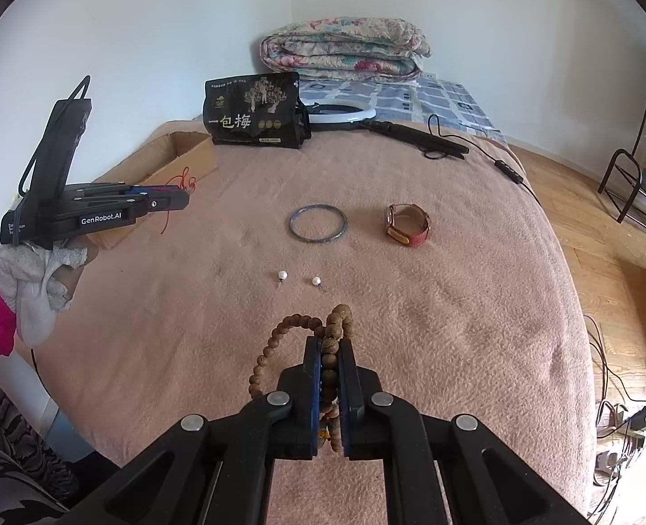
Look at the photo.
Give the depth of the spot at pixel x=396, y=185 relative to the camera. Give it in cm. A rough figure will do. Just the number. 39
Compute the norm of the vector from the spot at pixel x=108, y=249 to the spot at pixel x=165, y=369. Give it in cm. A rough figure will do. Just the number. 25
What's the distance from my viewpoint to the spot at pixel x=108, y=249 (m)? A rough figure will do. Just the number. 0.34
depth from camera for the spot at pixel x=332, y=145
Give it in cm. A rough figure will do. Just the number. 50
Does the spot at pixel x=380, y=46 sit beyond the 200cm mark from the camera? Nope.
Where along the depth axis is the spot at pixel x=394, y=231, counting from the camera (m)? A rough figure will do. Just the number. 0.30
